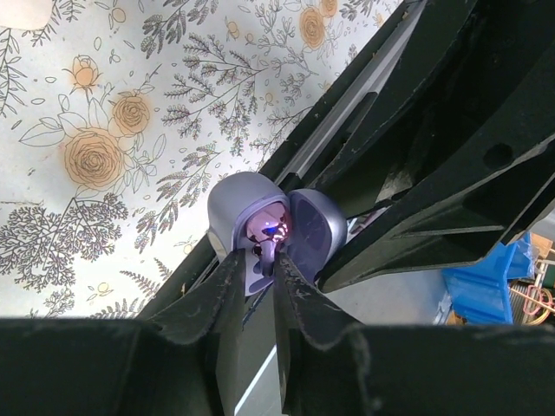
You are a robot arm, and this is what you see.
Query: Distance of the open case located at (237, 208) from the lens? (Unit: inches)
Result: 5.3 in
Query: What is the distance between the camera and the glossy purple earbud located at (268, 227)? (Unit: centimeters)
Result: 13.9 cm
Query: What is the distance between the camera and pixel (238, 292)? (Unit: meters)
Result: 0.129 m
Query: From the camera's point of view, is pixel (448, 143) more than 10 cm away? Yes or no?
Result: Yes
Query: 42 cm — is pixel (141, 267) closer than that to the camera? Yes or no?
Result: Yes
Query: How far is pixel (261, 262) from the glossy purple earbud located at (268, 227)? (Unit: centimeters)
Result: 2.0 cm
